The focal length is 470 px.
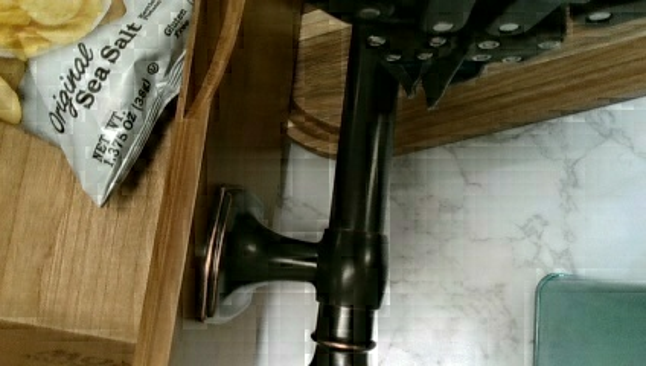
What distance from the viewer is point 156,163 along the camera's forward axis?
0.856ft

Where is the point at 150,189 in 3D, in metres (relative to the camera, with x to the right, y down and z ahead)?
(-0.099, 0.007, 0.260)

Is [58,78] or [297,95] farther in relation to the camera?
[297,95]

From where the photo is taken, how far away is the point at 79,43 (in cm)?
21.3

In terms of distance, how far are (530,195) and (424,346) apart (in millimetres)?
95

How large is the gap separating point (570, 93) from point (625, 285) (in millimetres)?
98

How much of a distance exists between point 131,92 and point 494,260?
194mm

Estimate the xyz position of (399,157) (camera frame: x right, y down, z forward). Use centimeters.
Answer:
(3.8, -1.1, 25.7)

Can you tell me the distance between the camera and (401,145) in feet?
0.815

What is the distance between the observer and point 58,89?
0.215 m

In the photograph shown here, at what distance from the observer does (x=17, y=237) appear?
0.272 m

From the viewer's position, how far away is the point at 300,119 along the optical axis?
254 millimetres

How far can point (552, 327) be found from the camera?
23.0cm

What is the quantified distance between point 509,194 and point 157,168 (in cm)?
19.0

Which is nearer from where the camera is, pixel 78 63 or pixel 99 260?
pixel 78 63

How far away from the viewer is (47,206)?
271mm

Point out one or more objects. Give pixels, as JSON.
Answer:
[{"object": "dark metal bar handle", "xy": [363, 189]}]
